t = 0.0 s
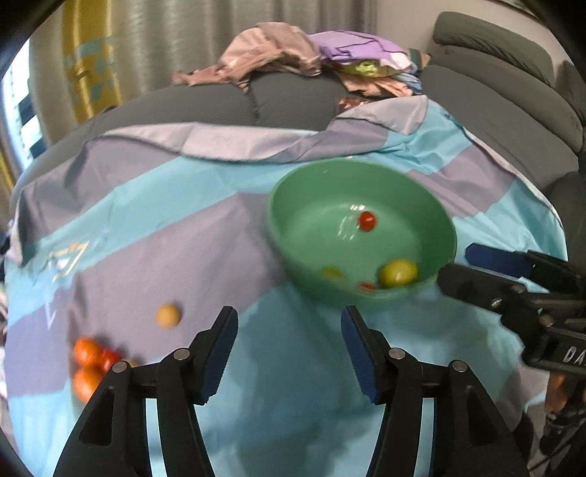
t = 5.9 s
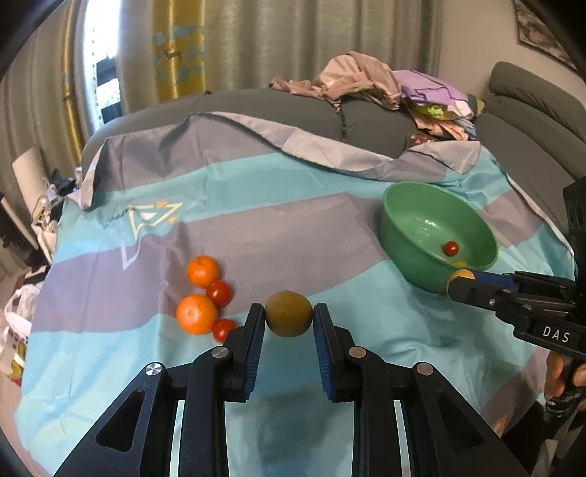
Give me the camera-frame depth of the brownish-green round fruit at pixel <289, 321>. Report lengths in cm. 11.1 cm.
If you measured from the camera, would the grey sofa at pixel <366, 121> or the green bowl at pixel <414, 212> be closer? The green bowl.
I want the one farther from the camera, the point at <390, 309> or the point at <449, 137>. The point at <449, 137>.
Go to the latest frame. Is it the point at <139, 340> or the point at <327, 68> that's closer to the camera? The point at <139, 340>.
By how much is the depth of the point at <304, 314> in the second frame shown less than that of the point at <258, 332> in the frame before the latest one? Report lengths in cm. 8.2 cm.
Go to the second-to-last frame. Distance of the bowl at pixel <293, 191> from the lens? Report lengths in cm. 26.7 cm.
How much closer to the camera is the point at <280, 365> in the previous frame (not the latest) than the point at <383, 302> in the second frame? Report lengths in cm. 6.8 cm.
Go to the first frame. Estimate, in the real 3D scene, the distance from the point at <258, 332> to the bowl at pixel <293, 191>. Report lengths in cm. 16.6 cm.
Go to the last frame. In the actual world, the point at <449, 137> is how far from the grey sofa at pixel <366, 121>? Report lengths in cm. 33.7 cm.
